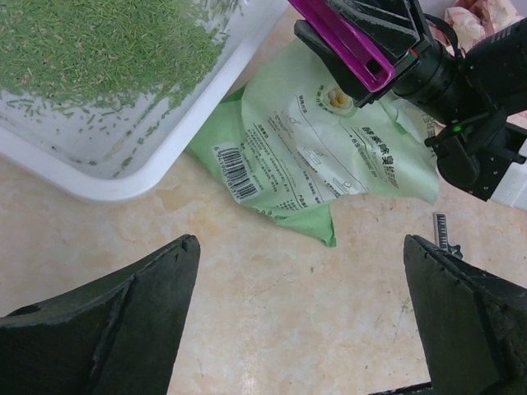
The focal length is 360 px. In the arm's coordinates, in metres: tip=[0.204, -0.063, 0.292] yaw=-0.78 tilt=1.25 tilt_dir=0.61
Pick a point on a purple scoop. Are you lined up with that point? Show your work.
Purple scoop: pixel (349, 43)
Where the gripper would land if it went straight down: (173, 289)
Offset right in the picture ≈ 0.061 m
Offset up in the picture ≈ 0.163 m
Picture right, in the arm's axes = (cos(yaw), sin(yaw)) = (cos(-0.78), sin(-0.78)) = (0.711, -0.703)
Picture up, in the arm's axes = (-sin(yaw), cos(yaw)) = (0.703, 0.711)
Move = offset right × picture right + offset up × picture up = 0.061 × (0.711, -0.703) + 0.163 × (0.703, 0.711) = (0.158, 0.073) m
Target = tip + move = (0.204, -0.063) + (0.158, 0.073) = (0.362, 0.010) m
Length of the move = √(0.158² + 0.073²) = 0.174 m
Lined up (within 0.02 m)? 0.174 ≥ 0.02, so no
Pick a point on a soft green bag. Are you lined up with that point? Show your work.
Soft green bag: pixel (298, 150)
Where the gripper would land if it went straight down: (173, 289)
Offset right in the picture ≈ 0.091 m
Offset up in the picture ≈ 0.140 m
Picture right, in the arm's axes = (cos(yaw), sin(yaw)) = (cos(-0.78), sin(-0.78)) = (0.711, -0.703)
Picture up, in the arm's axes = (-sin(yaw), cos(yaw)) = (0.703, 0.711)
Move = offset right × picture right + offset up × picture up = 0.091 × (0.711, -0.703) + 0.140 × (0.703, 0.711) = (0.163, 0.036) m
Target = tip + move = (0.204, -0.063) + (0.163, 0.036) = (0.367, -0.027) m
Length of the move = √(0.163² + 0.036²) = 0.167 m
Lined up (within 0.02 m)? 0.167 ≥ 0.02, so no
